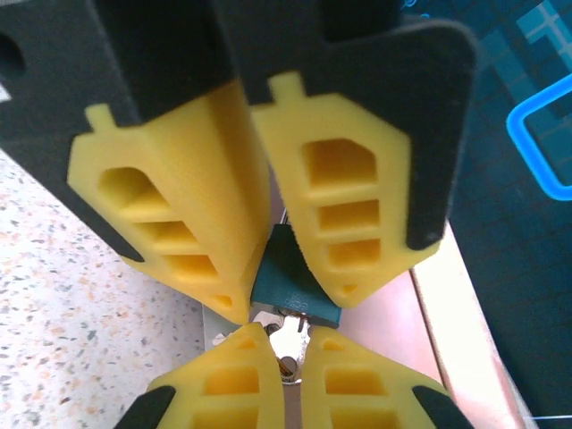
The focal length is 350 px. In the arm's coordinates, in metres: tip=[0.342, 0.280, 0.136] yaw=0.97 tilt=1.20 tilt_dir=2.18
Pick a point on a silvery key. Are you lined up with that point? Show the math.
Silvery key: pixel (288, 340)
Where the gripper would land if lowered straight down: (124, 397)
Gap right in the image ≈ -0.008 m (as if seen from straight overhead; perspective puts the point's pixel right of the landing spot)
Gap up in the image ≈ -0.001 m
Image right, in the arm's axes = (cos(yaw), sin(yaw)) = (cos(0.97), sin(0.97)) = (0.565, 0.825)
Image up, in the arm's axes = (-sin(yaw), cos(yaw)) = (-0.825, 0.565)
Move = gap right * image right + gap up * image up = -0.008 * (0.565, 0.825) + (-0.001) * (-0.825, 0.565) = (-0.004, -0.007) m
Target = tip + move = (0.342, 0.280) + (-0.004, -0.007) = (0.338, 0.273) m
Distance to move = sqrt((-0.004)^2 + (-0.007)^2) = 0.008 m
Lined up (within 0.02 m)? 0.008 < 0.02, so yes
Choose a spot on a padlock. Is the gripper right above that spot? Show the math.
Padlock: pixel (290, 276)
Where the gripper would land if lowered straight down: (124, 397)
Gap right in the image ≈ -0.009 m (as if seen from straight overhead; perspective puts the point's pixel right of the landing spot)
Gap up in the image ≈ 0.015 m
Image right, in the arm's axes = (cos(yaw), sin(yaw)) = (cos(0.97), sin(0.97)) = (0.565, 0.825)
Image up, in the arm's axes = (-sin(yaw), cos(yaw)) = (-0.825, 0.565)
Move = gap right * image right + gap up * image up = -0.009 * (0.565, 0.825) + 0.015 * (-0.825, 0.565) = (-0.017, 0.001) m
Target = tip + move = (0.342, 0.280) + (-0.017, 0.001) = (0.325, 0.281) m
Distance to move = sqrt((-0.017)^2 + 0.001^2) = 0.017 m
Lined up (within 0.02 m)? 0.017 < 0.02, so yes
